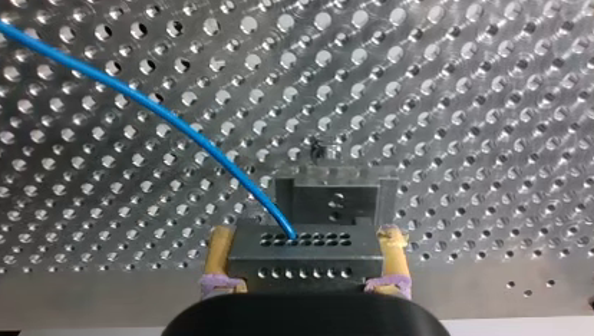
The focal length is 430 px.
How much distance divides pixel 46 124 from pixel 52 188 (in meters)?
0.05

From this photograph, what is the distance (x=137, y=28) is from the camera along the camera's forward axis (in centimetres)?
24.1

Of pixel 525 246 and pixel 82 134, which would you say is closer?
pixel 82 134

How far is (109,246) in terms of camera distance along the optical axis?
0.32 meters

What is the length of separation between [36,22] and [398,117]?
210 millimetres

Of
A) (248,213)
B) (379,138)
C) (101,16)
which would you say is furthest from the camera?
(248,213)

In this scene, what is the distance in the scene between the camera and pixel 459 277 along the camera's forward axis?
32.3cm

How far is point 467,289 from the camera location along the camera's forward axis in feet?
1.08

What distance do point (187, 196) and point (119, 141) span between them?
2.15 inches

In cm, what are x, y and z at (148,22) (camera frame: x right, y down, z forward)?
(-8.0, -7.9, 23.8)

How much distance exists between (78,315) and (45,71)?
0.21 meters

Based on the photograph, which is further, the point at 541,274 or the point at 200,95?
the point at 541,274

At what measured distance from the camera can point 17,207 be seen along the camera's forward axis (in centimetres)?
30.2

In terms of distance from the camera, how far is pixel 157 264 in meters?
0.33

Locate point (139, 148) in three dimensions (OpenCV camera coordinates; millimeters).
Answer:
(-100, -12, 276)

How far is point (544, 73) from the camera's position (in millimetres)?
245

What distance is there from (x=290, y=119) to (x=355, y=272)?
16.4cm

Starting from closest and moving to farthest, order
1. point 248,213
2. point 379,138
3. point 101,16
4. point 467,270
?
point 101,16 < point 379,138 < point 248,213 < point 467,270

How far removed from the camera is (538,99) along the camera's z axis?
9.96 inches

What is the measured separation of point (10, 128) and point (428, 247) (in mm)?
287

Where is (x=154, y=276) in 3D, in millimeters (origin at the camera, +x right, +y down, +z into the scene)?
(-109, 83, 331)

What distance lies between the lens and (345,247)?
0.11m

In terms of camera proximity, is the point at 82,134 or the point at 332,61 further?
the point at 82,134
